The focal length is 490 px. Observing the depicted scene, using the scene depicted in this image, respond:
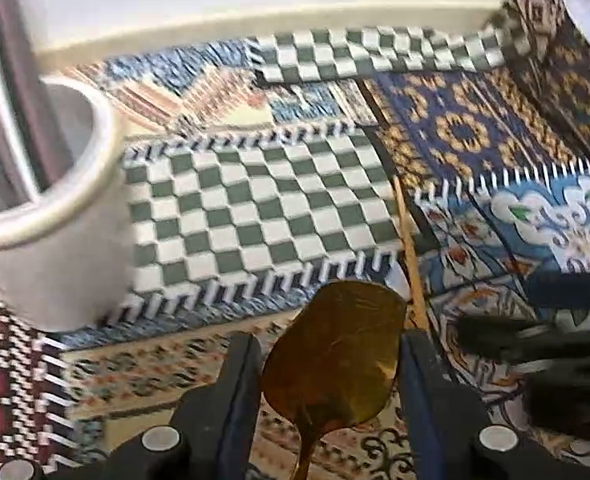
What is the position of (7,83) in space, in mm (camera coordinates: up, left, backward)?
(70, 134, -191)

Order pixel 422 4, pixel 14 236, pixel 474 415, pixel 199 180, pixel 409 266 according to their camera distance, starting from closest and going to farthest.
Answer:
pixel 474 415 → pixel 14 236 → pixel 409 266 → pixel 199 180 → pixel 422 4

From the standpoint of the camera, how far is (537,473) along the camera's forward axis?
0.066 meters

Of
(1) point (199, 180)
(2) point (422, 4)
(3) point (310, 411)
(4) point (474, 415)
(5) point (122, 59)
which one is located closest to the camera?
(4) point (474, 415)

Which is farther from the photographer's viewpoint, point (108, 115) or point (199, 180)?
point (199, 180)

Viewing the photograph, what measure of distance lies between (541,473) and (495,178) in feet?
0.935

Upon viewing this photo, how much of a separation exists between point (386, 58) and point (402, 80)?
2.2 cm

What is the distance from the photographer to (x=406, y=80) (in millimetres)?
375

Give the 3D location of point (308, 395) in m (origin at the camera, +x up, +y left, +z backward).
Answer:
(-0.039, -0.003, -0.120)

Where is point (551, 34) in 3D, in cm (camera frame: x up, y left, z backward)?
(15.7, -19.5, -31.9)

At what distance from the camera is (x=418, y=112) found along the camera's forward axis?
1.161ft

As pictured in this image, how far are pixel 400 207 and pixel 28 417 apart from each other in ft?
0.781

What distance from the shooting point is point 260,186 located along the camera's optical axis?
29.6cm

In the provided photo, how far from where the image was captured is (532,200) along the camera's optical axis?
309 millimetres

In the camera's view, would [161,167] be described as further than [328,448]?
Yes

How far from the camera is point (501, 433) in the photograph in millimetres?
78

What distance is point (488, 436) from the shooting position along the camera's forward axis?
7.7 cm

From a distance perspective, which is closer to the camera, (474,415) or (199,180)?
(474,415)

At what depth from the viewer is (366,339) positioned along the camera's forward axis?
121 millimetres

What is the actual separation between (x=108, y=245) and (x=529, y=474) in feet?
0.628

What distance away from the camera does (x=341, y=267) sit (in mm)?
268

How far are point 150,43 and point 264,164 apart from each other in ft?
0.440

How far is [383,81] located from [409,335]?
0.986 feet
